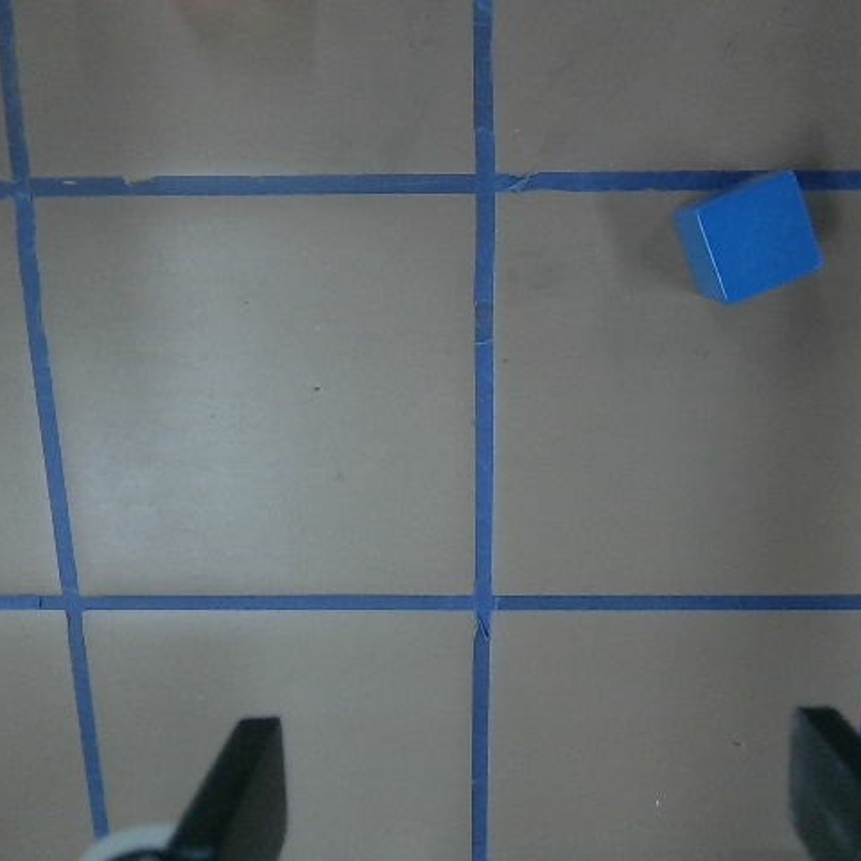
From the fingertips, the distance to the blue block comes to 301 millimetres.
